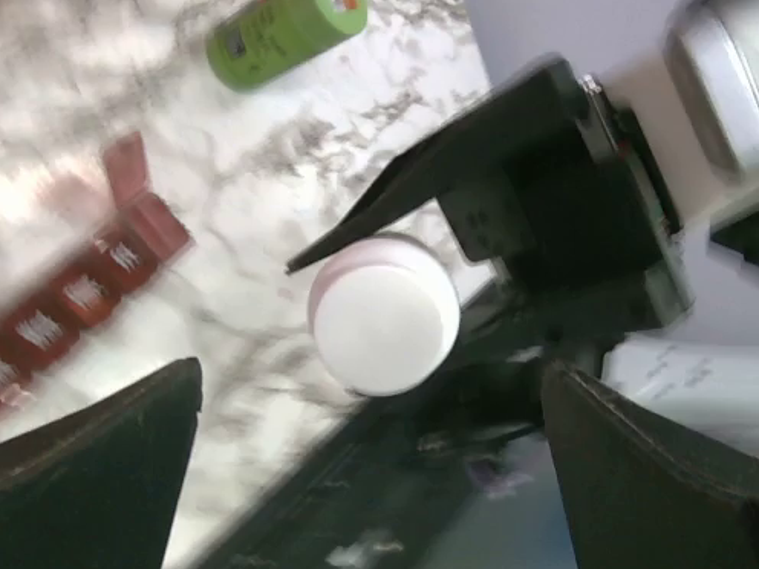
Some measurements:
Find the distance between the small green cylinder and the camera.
About 13.7in.
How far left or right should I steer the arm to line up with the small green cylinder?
1.6in left, more or less.
